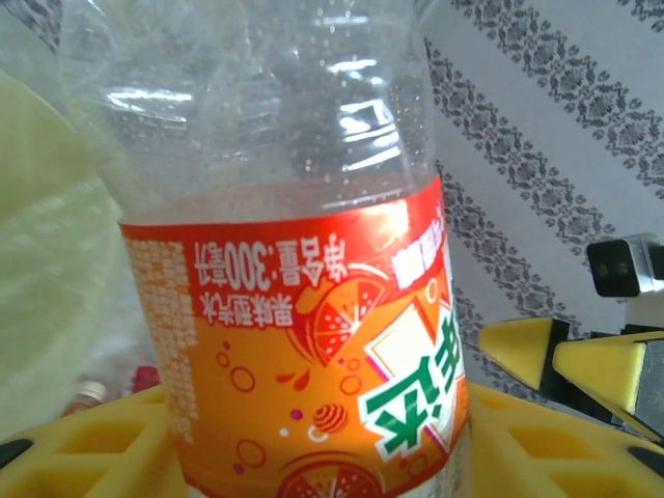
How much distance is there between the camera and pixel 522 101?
66.2cm

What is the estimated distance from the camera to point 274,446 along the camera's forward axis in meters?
0.056

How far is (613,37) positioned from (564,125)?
12.5 cm

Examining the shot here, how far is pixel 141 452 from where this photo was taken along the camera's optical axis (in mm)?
61

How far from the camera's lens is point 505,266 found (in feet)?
2.385

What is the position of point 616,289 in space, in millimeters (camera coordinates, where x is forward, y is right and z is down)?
(285, 206, 26)

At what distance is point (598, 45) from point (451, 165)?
0.274m

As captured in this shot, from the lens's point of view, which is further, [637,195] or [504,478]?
[637,195]

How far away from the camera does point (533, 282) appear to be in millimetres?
700

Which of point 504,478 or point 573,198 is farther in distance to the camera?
point 573,198

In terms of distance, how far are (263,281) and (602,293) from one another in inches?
12.71

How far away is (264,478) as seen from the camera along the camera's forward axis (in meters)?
0.056

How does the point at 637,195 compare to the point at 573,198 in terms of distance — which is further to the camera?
the point at 573,198

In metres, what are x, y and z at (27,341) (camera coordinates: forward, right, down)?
(0.431, -0.318, 0.095)

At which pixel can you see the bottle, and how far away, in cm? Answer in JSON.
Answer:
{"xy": [311, 310], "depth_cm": 5.4}

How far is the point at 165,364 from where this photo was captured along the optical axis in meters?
0.062

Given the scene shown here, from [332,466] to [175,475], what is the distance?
30mm

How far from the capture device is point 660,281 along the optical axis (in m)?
0.261
